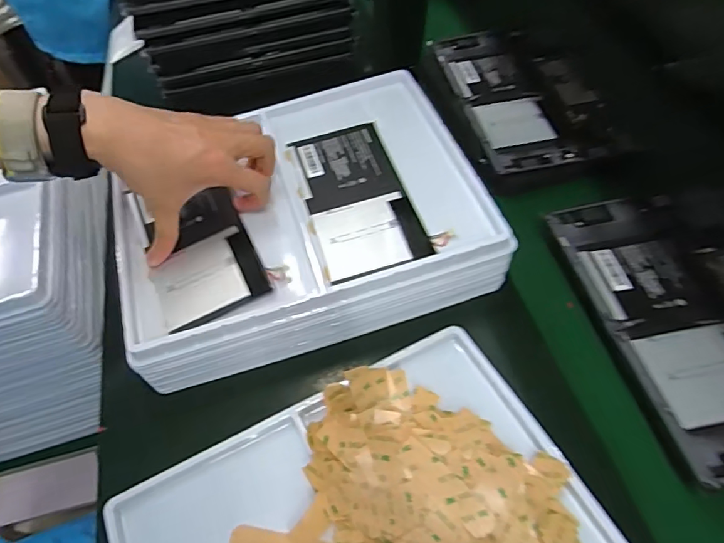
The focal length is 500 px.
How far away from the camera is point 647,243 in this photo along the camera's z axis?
1.583ft

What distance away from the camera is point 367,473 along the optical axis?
0.367 meters

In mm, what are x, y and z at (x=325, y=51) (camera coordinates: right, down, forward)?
(-49, -282, 633)

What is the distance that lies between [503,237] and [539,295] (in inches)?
4.11

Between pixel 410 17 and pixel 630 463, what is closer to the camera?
pixel 630 463

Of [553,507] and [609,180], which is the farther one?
[609,180]

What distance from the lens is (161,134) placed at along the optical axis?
1.198 feet

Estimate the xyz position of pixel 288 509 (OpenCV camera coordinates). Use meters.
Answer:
(-0.057, 0.184, 0.379)

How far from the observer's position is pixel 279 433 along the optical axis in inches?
15.82

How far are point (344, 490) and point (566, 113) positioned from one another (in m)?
0.476

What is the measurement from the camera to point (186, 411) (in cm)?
42.4

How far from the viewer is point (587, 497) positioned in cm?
36.5

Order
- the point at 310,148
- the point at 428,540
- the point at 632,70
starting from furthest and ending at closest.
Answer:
1. the point at 632,70
2. the point at 310,148
3. the point at 428,540

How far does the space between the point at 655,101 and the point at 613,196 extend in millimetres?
177

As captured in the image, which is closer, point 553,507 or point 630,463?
point 553,507

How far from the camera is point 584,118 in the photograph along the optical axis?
58.5 cm

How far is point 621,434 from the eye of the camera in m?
0.417

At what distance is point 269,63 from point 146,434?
0.463 m

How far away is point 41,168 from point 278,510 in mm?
309

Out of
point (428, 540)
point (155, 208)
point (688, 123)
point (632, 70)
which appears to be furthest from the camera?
point (632, 70)

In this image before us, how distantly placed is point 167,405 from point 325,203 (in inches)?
8.98

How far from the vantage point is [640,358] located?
0.416m

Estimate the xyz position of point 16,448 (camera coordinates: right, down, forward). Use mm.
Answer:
(-439, 224, 594)
